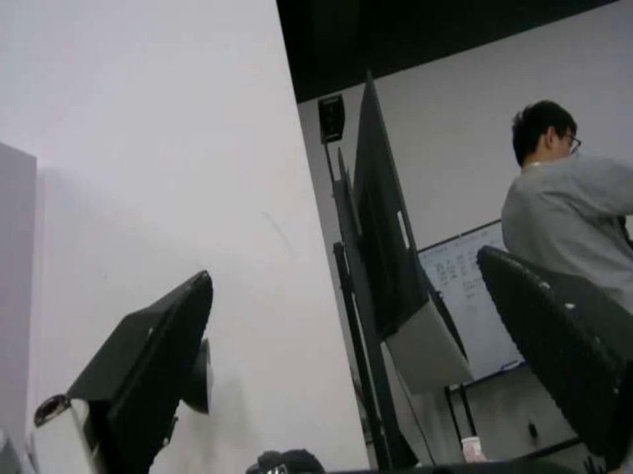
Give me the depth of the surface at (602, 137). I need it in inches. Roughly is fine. Estimated at 127 inches.
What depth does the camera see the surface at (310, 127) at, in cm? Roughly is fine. Somewhere near 344 centimetres.
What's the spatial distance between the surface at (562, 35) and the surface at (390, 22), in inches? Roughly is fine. Roughly 75 inches in a straight line.
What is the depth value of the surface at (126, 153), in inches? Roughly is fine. Depth: 40 inches.
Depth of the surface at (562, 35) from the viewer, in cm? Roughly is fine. 353 centimetres or so.
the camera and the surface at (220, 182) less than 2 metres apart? yes
